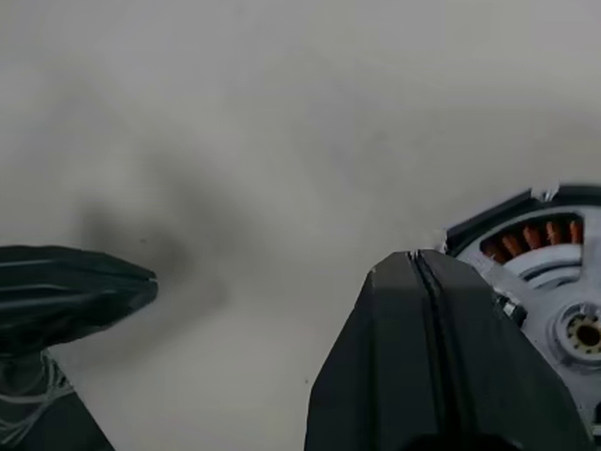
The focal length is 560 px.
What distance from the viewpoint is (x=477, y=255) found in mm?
121

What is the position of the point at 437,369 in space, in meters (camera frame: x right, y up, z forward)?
(0.016, -0.017, 0.065)

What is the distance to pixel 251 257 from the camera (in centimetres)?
19.8

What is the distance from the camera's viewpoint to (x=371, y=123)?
0.704ft

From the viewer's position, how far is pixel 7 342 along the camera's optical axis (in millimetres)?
160

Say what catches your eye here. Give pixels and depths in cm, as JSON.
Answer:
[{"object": "rotor", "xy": [590, 329], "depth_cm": 11.1}]

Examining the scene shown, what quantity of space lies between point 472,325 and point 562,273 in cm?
5.9

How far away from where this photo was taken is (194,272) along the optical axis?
20.3 cm

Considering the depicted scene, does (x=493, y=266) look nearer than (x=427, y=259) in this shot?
No

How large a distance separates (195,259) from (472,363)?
154mm

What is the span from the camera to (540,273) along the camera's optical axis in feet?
0.38

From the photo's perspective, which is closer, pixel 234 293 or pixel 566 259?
pixel 566 259

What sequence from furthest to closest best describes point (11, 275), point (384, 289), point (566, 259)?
point (11, 275)
point (566, 259)
point (384, 289)

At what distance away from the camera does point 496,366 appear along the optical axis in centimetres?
6.3

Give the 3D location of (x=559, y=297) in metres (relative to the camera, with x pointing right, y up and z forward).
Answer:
(0.055, -0.016, 0.114)

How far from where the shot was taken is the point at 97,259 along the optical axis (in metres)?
0.17

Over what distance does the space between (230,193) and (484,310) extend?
157 millimetres
